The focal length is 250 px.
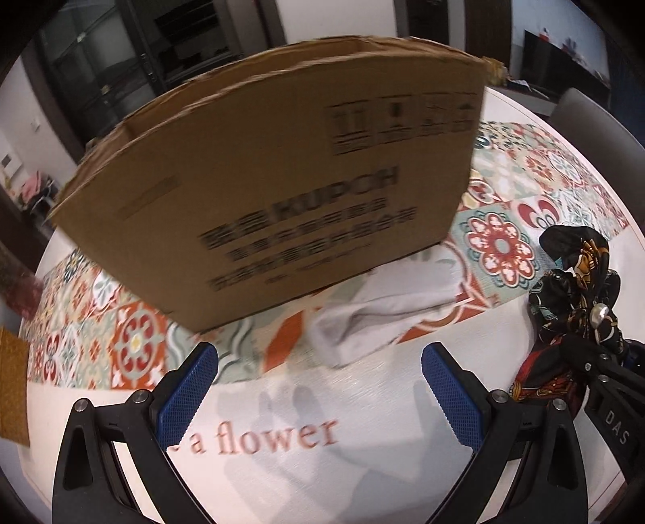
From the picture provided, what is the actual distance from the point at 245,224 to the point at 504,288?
7.85 inches

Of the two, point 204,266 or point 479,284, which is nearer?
point 204,266

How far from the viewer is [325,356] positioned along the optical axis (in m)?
0.16

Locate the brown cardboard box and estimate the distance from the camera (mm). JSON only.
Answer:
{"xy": [282, 194], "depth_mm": 105}

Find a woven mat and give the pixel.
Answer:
(12, 387)

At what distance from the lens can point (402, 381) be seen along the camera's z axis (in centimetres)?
14.8

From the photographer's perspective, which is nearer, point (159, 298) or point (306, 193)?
point (306, 193)

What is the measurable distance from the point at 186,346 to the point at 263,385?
81mm

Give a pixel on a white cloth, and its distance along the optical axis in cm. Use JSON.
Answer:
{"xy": [383, 310], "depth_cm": 16.2}

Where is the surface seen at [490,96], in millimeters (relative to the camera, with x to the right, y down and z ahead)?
(427, -446, 385)

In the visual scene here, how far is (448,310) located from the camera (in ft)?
0.55

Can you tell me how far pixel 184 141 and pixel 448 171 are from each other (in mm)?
135

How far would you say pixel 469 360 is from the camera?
0.14 m

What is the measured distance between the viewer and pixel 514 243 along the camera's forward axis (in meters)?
0.18

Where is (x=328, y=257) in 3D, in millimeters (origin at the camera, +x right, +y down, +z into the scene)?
(5, -11, 157)

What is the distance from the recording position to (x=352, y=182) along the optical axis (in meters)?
0.11

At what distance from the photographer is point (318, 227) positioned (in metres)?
0.13

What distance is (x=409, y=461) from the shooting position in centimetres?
11.9

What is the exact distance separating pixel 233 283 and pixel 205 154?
86 mm

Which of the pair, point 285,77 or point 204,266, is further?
point 204,266
